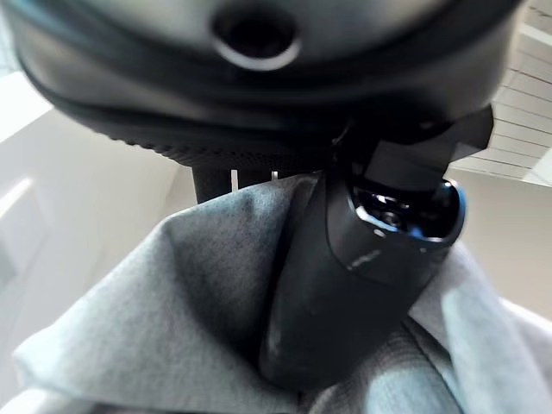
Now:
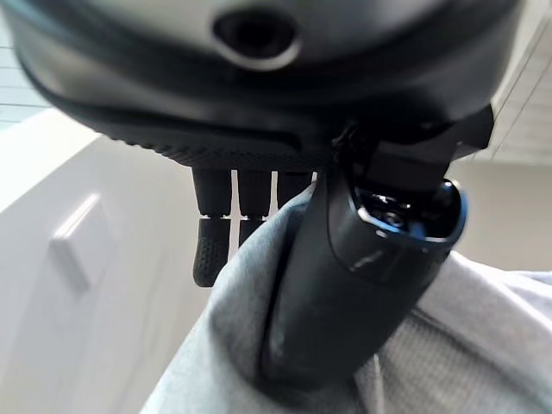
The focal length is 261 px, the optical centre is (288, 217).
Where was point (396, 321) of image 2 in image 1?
on the gripper
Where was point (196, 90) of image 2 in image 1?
on the gripper
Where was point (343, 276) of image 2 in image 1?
on the gripper
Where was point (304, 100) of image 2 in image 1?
on the gripper
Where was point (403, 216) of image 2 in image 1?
on the gripper
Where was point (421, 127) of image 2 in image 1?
on the gripper
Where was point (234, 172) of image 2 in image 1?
on the gripper
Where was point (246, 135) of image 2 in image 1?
on the gripper
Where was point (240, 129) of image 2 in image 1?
on the gripper
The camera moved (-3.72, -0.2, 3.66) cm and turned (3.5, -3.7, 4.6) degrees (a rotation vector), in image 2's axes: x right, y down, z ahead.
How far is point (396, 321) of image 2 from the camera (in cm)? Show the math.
Same point in image 1: it moves with the camera, so can't triangulate
Depth ≈ 7.5 cm
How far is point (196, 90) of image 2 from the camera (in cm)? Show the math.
Same point in image 1: it moves with the camera, so can't triangulate
Depth ≈ 5.2 cm
